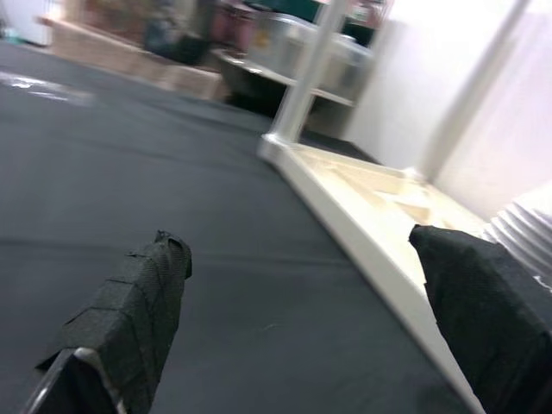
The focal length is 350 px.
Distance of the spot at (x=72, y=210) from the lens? 0.292m
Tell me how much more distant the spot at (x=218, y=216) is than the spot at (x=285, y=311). 0.089m
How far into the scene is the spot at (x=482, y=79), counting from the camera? 0.700m
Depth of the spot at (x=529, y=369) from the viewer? 0.064m
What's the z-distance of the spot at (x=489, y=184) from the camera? 0.688m
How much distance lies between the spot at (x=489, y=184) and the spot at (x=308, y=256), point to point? 0.498m
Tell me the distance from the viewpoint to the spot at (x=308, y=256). 0.382m
